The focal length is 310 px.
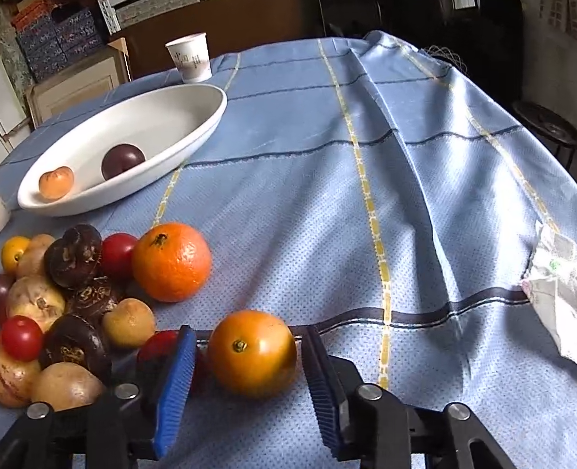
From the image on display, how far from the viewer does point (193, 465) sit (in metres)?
0.098

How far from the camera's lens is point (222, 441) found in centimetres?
10.6

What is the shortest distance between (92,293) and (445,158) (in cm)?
27.2

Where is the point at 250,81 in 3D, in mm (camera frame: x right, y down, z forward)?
(-51, -235, 429)

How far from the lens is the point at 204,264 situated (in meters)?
0.159

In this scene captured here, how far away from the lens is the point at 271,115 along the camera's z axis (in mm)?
323

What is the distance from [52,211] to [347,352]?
0.814ft

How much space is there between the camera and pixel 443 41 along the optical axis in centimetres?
100.1

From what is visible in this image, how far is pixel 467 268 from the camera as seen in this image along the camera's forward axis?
151 millimetres

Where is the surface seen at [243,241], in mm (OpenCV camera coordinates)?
(-29, 5, 195)

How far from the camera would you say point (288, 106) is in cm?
33.7

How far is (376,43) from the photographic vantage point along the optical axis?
467 millimetres

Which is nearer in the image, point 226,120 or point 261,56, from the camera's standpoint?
point 226,120

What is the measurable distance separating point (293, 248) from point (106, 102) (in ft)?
1.958

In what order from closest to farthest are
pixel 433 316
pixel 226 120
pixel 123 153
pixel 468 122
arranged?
pixel 433 316 < pixel 123 153 < pixel 468 122 < pixel 226 120

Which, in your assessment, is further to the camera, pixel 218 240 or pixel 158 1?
pixel 158 1

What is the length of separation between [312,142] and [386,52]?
32.9 centimetres

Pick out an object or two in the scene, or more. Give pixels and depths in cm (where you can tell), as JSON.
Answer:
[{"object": "red fruit", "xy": [157, 348]}, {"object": "white plate", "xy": [198, 124]}, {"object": "orange fruit", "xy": [251, 353], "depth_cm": 10.5}]
